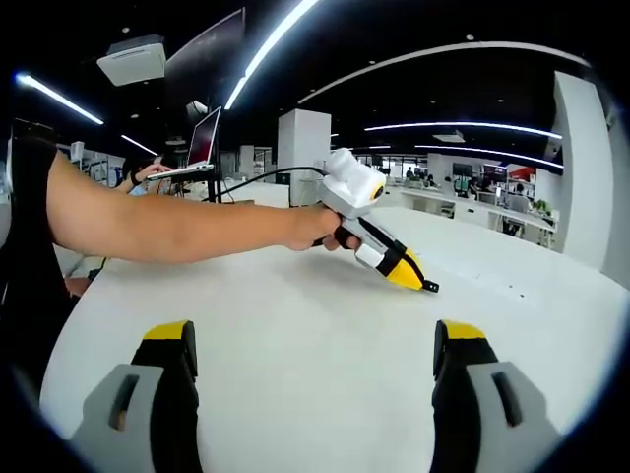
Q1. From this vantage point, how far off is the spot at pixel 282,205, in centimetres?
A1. 212.7 centimetres.

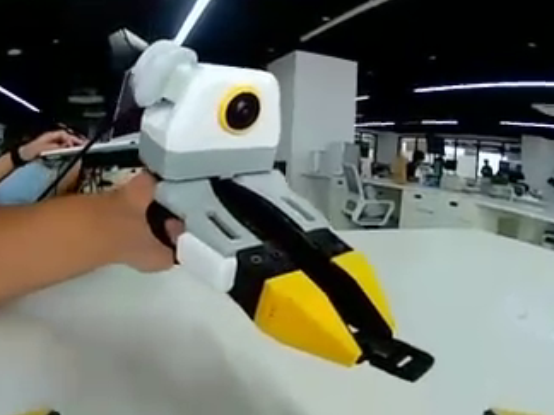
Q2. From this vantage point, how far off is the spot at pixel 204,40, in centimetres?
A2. 458.0 centimetres.

